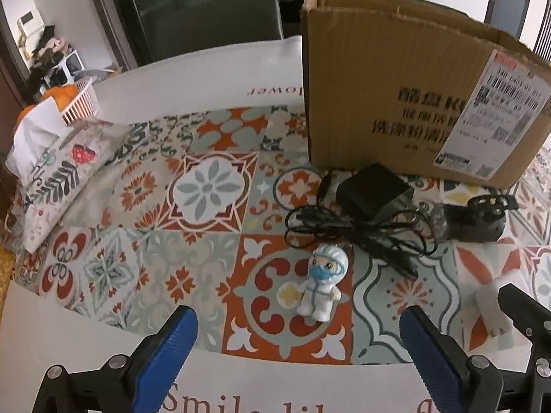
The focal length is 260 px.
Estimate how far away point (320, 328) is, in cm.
17.9
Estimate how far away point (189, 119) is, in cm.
31.6
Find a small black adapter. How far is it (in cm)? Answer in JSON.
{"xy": [373, 194], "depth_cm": 19.8}
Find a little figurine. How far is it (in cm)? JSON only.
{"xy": [328, 266], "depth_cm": 16.8}
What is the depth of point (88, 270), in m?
0.21
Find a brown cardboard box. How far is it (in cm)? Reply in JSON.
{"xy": [410, 85], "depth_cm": 15.2}
